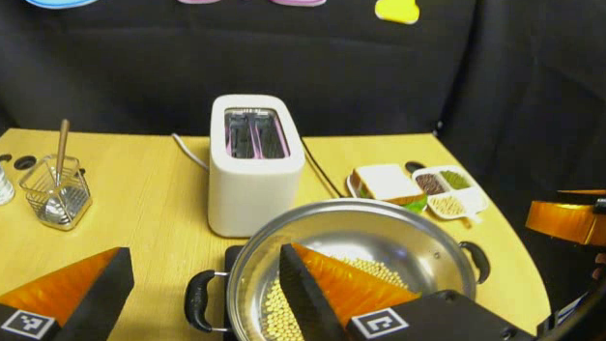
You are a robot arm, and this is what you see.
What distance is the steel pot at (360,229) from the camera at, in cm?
38.6cm, roughly.

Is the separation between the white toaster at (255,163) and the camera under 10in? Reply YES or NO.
NO

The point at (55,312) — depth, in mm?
71mm.

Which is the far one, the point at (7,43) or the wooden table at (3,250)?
I think the point at (7,43).

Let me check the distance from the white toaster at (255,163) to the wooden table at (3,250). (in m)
It's about 0.426m.

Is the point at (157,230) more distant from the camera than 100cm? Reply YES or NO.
NO

